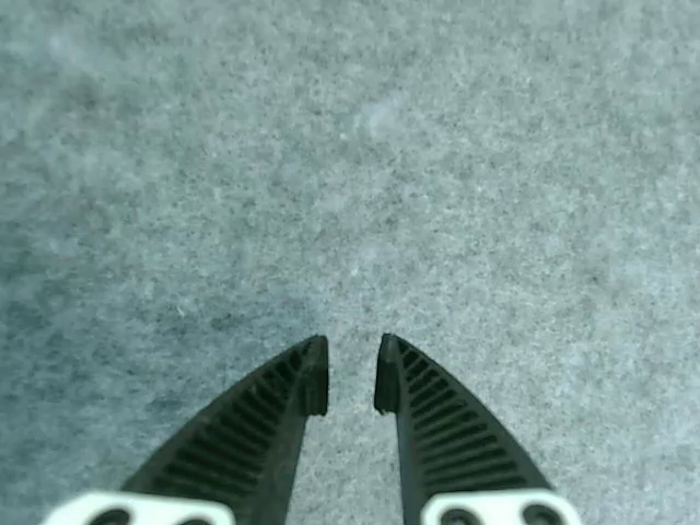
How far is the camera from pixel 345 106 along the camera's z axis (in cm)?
16.7

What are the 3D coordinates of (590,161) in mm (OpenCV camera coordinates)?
(94, -36, 194)

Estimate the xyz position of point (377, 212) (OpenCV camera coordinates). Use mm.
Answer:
(10, -14, 166)

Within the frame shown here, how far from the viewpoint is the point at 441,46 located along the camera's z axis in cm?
18.1

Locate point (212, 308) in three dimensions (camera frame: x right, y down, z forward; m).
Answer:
(-0.040, 0.017, 0.149)

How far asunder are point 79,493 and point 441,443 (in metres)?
0.104

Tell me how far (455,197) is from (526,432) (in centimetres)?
8.5

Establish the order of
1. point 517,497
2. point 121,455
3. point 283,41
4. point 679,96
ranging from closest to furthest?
point 517,497 → point 121,455 → point 283,41 → point 679,96

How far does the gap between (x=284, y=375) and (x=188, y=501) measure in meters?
0.041

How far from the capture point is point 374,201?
0.166 metres

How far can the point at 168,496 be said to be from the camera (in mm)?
78

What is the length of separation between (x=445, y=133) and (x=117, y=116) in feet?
0.351

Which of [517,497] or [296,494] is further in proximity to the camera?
[296,494]

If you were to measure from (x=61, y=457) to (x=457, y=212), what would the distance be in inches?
5.54

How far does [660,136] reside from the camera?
205 mm

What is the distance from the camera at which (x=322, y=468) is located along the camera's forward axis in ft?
0.497

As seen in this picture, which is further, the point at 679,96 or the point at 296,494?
the point at 679,96

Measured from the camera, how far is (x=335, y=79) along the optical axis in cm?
16.7

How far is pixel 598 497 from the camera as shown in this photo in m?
0.175

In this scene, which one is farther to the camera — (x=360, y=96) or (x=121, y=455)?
(x=360, y=96)

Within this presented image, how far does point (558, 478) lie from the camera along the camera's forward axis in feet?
0.567

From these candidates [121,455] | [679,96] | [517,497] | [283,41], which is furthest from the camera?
[679,96]

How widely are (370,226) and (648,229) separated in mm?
116
